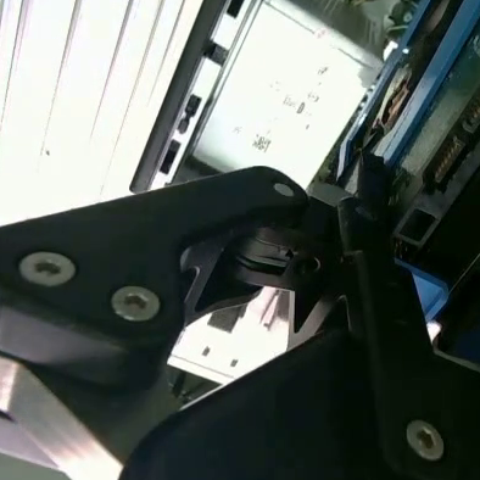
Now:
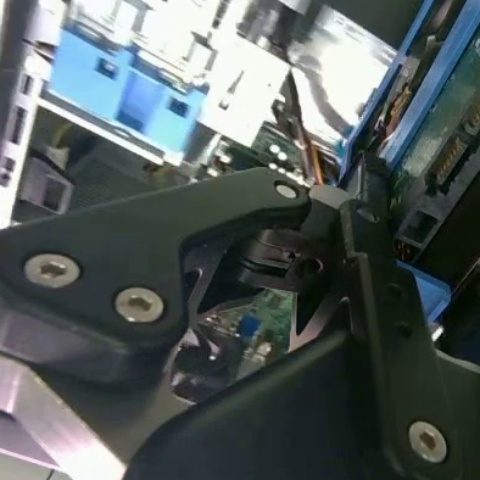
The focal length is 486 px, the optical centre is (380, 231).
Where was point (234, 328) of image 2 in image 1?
hidden
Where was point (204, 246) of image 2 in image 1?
on the gripper
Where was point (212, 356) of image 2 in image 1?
hidden
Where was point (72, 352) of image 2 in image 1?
on the gripper
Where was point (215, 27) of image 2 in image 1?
out of view
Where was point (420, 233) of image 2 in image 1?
moved
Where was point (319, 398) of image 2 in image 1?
on the gripper
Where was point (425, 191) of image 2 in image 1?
moved
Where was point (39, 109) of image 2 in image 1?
out of view
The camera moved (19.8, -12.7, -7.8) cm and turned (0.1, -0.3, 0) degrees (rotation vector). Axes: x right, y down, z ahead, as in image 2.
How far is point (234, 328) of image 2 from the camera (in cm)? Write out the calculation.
Same point in image 1: hidden, so can't triangulate
Depth ≈ 54.9 cm
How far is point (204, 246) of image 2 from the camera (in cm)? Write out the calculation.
Same point in image 1: it moves with the camera, so can't triangulate
Depth ≈ 8.9 cm
